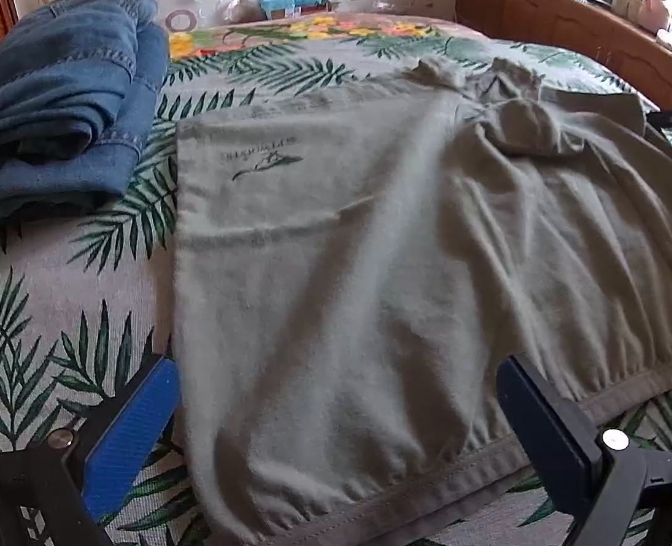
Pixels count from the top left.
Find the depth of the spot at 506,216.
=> Roughly 16.5cm.
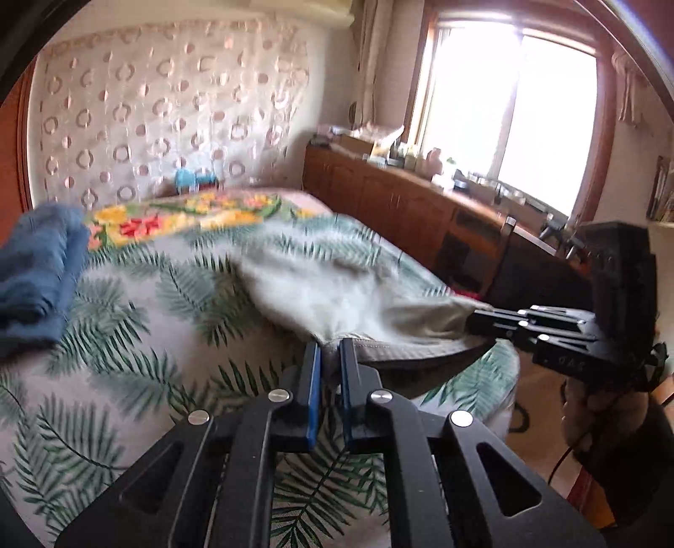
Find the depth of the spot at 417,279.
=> Roughly 39.5cm.
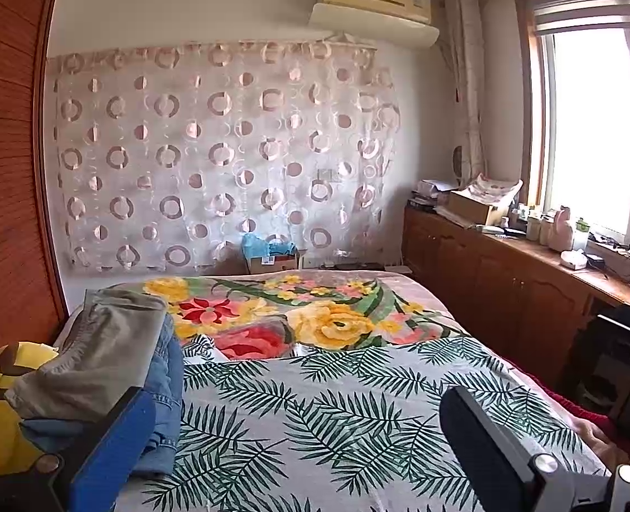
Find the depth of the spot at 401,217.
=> Roughly 231.1cm.
